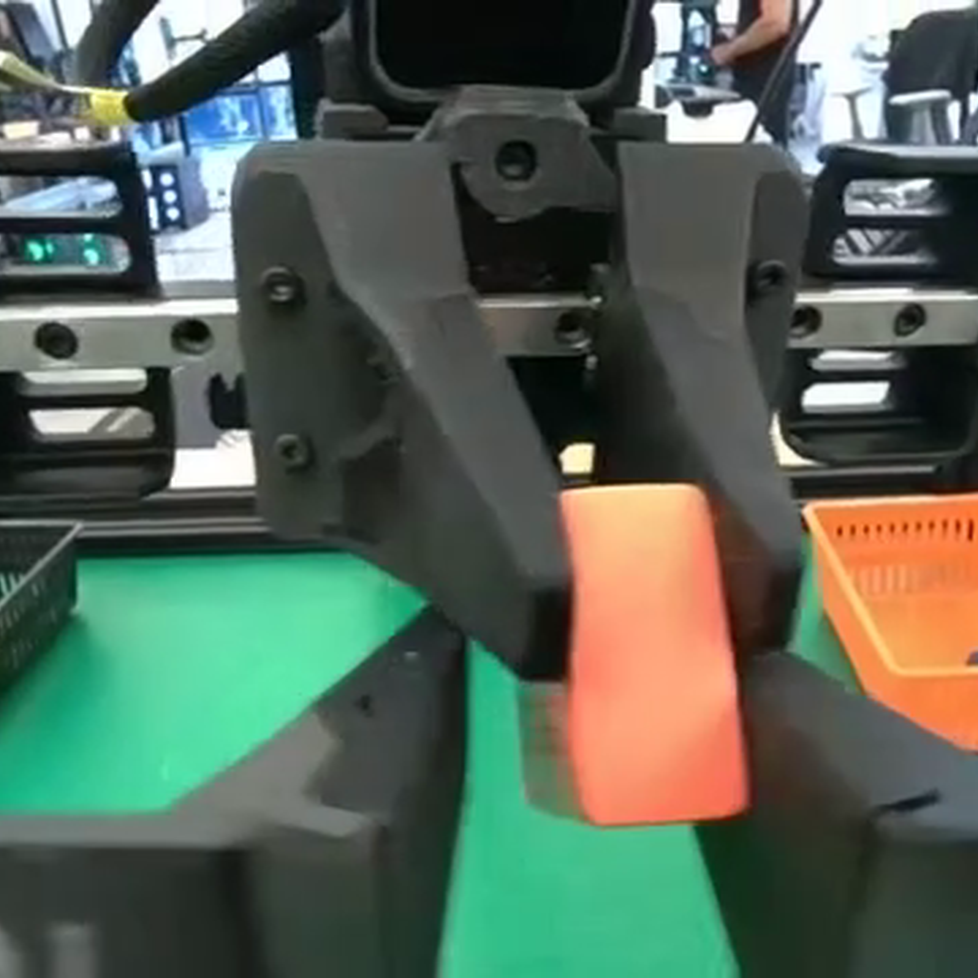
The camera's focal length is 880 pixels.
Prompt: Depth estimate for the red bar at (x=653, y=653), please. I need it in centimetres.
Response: 8.2 centimetres.

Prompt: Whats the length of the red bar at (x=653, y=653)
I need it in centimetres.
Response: 3.1 centimetres.

